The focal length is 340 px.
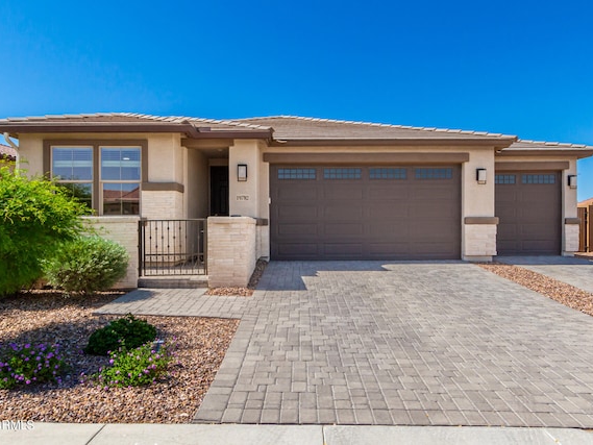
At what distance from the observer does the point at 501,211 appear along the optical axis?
11.6 meters

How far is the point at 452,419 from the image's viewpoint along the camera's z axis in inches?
104

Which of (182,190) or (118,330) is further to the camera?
(182,190)

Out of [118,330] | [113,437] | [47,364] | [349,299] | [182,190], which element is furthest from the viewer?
[182,190]

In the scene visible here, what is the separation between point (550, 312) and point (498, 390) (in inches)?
140

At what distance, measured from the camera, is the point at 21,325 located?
479 cm

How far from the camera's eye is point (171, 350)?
390cm

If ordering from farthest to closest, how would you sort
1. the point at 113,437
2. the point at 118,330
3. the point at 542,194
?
the point at 542,194, the point at 118,330, the point at 113,437

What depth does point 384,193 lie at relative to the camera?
10.8m

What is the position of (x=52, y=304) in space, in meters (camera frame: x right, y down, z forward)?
(-4.30, 1.45, 5.90)

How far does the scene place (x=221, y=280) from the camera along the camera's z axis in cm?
705

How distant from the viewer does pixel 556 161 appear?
11.5 m

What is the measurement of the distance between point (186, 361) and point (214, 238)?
3687 millimetres

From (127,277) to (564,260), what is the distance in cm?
1272

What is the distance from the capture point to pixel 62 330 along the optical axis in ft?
15.0

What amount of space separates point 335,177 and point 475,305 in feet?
19.4

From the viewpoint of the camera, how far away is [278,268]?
9.40m

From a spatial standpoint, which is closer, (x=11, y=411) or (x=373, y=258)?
(x=11, y=411)

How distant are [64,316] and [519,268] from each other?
35.1 feet

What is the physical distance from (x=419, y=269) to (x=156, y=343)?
7.26 meters

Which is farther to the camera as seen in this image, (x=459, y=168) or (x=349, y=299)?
(x=459, y=168)

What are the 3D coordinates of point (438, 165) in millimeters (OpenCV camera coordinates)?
(4524, -1833, 10731)

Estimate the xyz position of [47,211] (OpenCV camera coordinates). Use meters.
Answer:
(-2.93, -0.14, 3.94)
